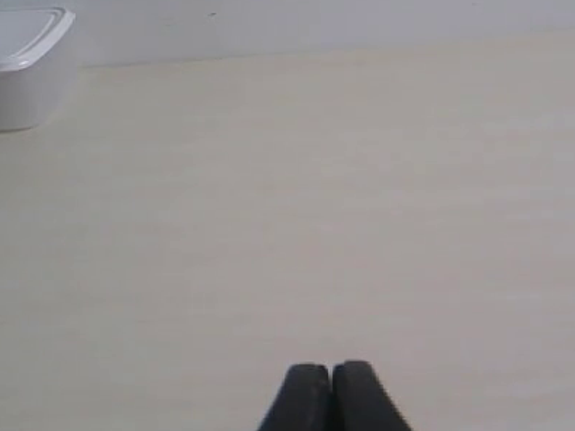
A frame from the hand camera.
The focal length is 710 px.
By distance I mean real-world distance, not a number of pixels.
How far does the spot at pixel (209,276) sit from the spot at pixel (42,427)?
121 mm
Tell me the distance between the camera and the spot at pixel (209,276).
420 mm
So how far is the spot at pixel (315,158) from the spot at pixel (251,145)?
53 mm
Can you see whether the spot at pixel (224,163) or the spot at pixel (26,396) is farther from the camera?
the spot at pixel (224,163)
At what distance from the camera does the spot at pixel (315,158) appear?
513 mm
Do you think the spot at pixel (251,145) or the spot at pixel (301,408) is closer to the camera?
the spot at pixel (301,408)
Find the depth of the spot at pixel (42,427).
346 mm
